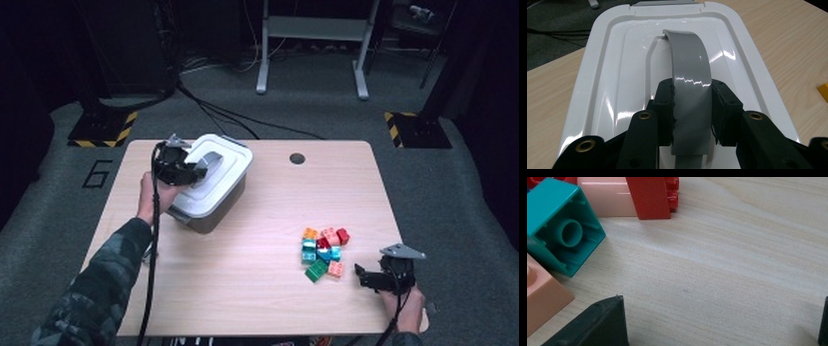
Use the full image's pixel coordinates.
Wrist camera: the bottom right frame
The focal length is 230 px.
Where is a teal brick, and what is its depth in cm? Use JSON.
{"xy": [553, 223], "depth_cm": 10.1}
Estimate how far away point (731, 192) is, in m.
0.148
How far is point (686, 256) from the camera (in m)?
0.124
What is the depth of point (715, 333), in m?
0.104
